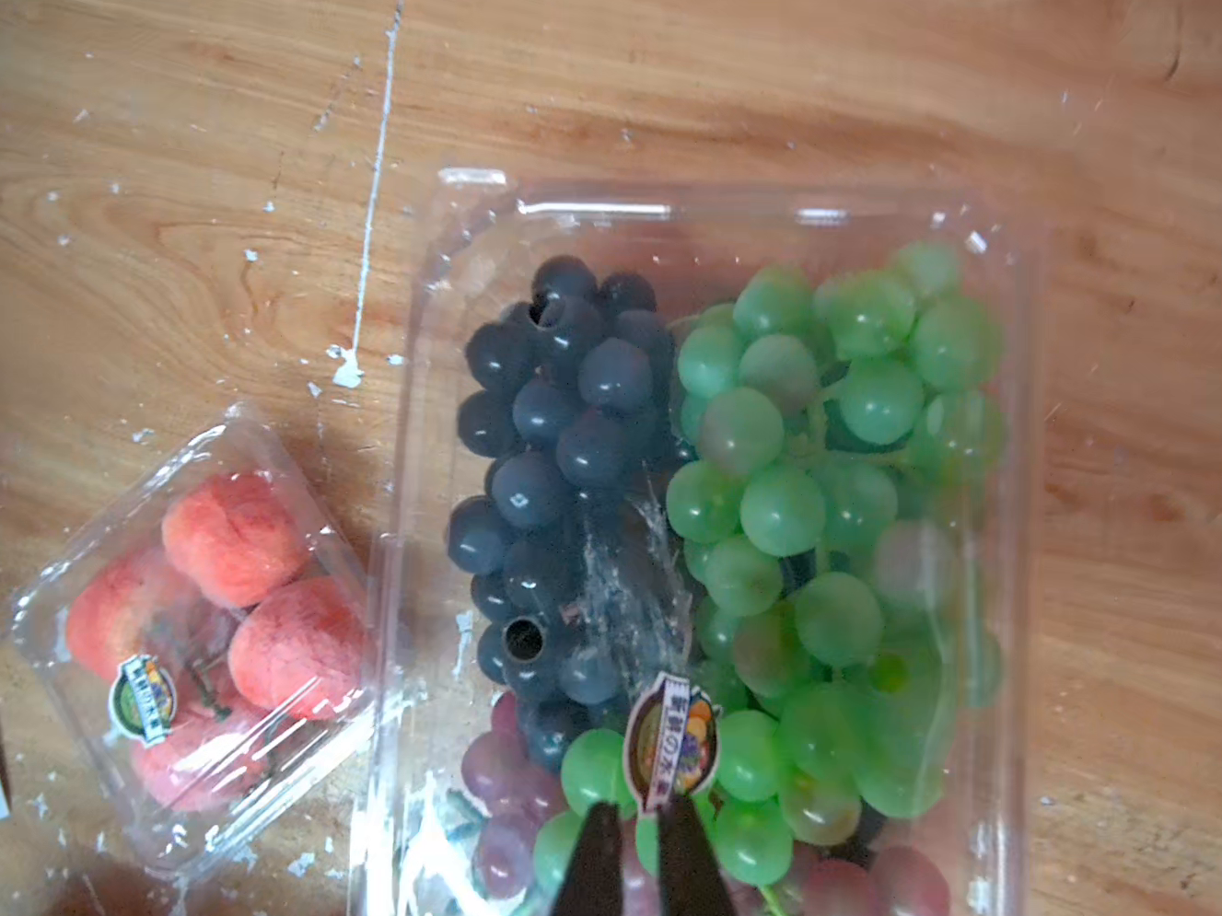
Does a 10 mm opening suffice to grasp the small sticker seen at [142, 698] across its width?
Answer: No.
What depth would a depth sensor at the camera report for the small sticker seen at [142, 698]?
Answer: 183 mm, roughly.
